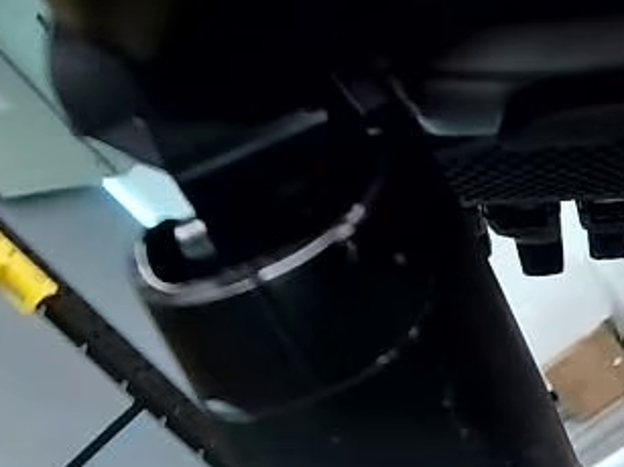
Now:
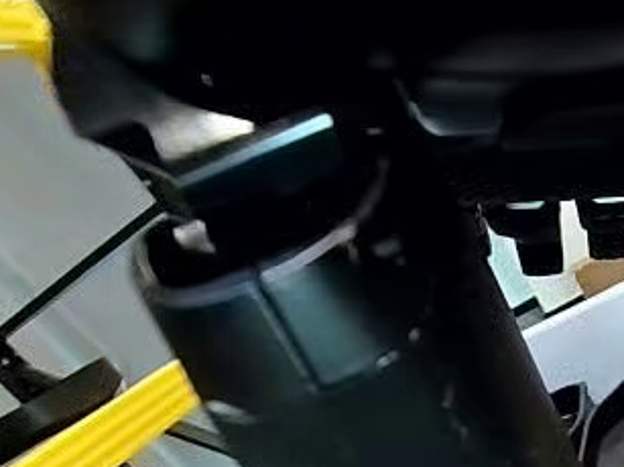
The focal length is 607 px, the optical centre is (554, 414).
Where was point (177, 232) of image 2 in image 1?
on the gripper
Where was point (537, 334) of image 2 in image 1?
out of view
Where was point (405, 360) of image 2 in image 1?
on the gripper
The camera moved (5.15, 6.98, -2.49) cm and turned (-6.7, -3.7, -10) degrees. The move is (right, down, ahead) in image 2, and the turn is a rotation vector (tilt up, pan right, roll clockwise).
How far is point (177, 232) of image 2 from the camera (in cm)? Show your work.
Same point in image 1: it moves with the camera, so can't triangulate
Depth by eye ≈ 5.1 cm
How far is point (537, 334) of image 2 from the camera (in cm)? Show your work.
Same point in image 1: out of view, so can't triangulate
Depth by eye ≈ 46.7 cm
